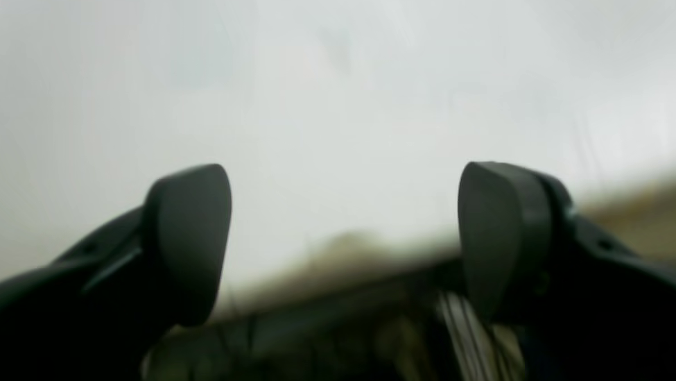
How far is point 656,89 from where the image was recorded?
0.153 meters

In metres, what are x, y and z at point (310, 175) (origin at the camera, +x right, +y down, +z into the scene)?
(-0.011, -0.006, 0.156)

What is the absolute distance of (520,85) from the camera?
6.18 inches

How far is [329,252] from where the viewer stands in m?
0.151

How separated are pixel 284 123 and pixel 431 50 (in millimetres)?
69

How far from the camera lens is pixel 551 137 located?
153 mm

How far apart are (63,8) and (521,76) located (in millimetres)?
199

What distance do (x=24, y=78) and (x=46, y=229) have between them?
0.067 meters

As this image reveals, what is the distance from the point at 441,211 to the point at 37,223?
6.40 inches

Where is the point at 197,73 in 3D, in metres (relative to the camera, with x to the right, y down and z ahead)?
(-0.060, -0.050, 0.166)

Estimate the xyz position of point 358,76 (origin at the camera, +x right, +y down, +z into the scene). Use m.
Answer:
(0.009, -0.048, 0.163)

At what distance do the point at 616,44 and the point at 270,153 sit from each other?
0.154 meters

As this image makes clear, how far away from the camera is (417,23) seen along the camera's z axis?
163 mm

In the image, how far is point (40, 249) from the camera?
0.156 metres

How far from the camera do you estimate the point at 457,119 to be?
15.5 centimetres

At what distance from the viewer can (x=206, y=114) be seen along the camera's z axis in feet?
0.534

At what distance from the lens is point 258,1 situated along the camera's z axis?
17.0cm

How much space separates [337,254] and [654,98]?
0.484 feet
